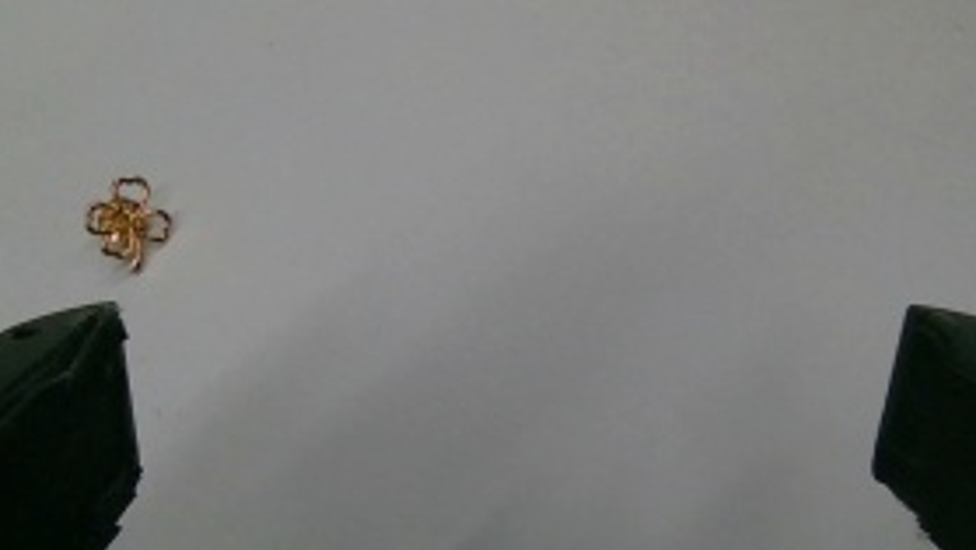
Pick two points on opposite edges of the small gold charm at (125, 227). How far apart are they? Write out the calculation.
Actual size ≈ 1.5 cm
Edge pixels: (103, 250), (150, 203)
Apparent size = √((150 - 103)² + (250 - 203)²) = 66 px
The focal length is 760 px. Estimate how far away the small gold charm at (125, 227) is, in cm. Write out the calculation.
Distance = focal length × actual size / apparent size = 760 × 1.5 / 66 = 17.3 cm
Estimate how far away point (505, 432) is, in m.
0.151
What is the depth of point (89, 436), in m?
0.080
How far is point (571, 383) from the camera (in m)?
0.154
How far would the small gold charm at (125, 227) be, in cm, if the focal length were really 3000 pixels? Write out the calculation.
Distance = focal length × actual size / apparent size = 3000 × 1.5 / 66 = 68.2 cm
